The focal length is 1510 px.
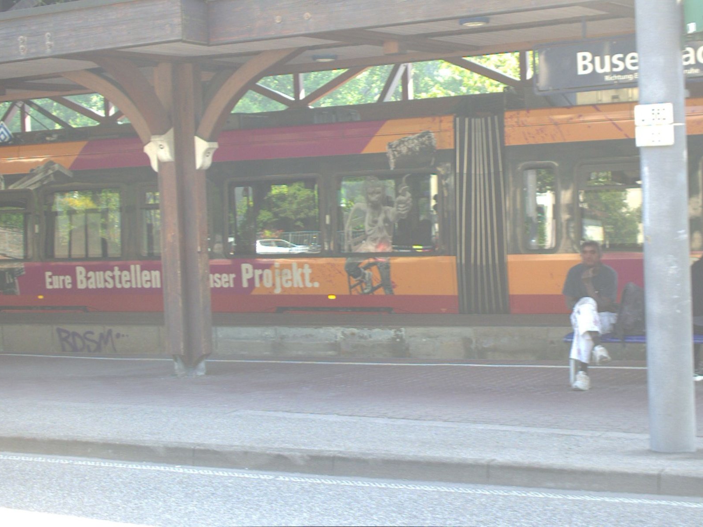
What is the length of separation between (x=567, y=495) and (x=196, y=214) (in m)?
7.11

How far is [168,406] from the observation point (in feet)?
41.5

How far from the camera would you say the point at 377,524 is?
7.99 m

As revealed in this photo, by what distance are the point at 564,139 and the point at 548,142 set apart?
0.84 ft

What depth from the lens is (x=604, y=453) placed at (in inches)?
379

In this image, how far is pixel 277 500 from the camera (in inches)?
342

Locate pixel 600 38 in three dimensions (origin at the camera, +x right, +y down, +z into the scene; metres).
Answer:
(2.27, -2.03, 13.69)

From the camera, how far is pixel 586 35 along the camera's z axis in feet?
43.8

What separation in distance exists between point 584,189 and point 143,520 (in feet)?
45.5

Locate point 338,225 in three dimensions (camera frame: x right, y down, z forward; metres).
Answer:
(-0.19, -0.58, 22.92)

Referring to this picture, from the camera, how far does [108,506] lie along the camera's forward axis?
28.2 feet

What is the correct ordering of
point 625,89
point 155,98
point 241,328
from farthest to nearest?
point 241,328 > point 155,98 > point 625,89

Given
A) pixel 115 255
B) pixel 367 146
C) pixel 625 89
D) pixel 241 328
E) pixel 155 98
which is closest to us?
pixel 625 89

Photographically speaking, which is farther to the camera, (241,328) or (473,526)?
(241,328)

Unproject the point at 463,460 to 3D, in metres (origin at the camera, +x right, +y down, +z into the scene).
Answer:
(0.70, 1.22, 9.40)

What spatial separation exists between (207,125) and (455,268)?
8031mm

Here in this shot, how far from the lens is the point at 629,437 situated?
33.7 ft

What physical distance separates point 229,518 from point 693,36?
3.88 m

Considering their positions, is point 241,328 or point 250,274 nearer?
point 241,328

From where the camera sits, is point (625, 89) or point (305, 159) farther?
point (305, 159)

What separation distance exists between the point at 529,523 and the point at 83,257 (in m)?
18.8

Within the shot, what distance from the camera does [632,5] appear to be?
421 inches

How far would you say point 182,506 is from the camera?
861cm
